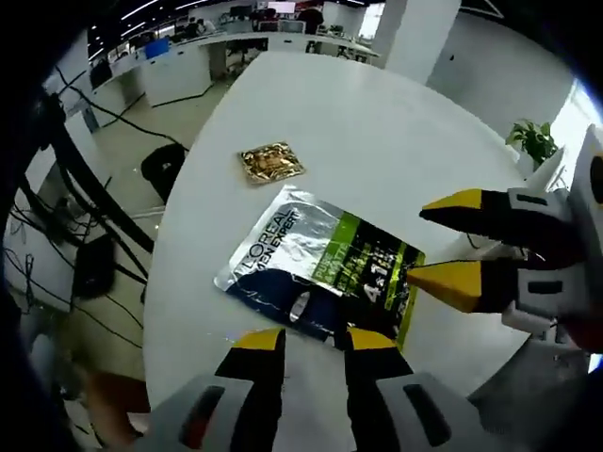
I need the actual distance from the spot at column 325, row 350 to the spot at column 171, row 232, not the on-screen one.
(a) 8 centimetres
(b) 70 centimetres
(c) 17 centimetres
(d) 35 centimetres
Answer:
c
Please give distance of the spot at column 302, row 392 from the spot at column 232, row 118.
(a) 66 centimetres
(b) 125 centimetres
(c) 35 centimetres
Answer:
c
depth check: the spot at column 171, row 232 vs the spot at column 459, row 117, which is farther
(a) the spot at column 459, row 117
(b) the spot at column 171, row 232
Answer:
a
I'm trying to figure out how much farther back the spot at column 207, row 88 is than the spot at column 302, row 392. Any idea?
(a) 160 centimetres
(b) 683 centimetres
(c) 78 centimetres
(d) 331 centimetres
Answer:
a
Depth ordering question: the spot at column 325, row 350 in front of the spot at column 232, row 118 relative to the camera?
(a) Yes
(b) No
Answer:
a
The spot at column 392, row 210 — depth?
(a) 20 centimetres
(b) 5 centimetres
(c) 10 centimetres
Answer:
a
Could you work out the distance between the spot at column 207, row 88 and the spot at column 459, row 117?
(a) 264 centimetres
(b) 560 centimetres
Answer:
a
